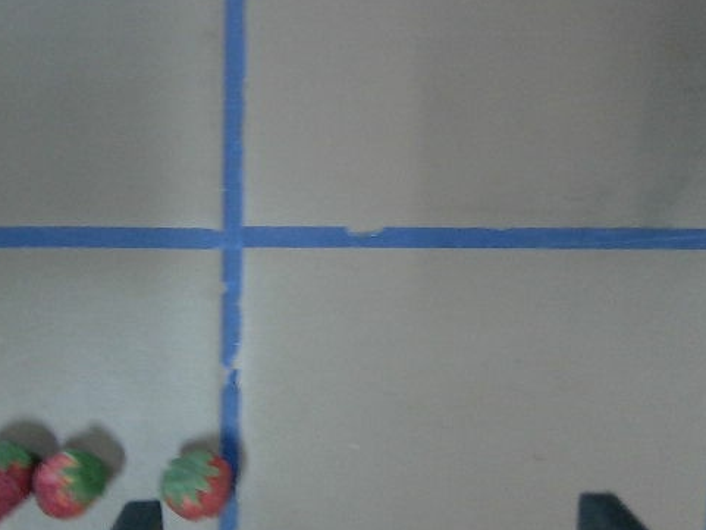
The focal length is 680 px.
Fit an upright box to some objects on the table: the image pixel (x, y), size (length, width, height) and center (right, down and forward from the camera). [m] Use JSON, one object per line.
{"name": "red strawberry", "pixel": [68, 482], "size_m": [0.029, 0.025, 0.027], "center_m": [-0.132, 0.100, 0.314]}

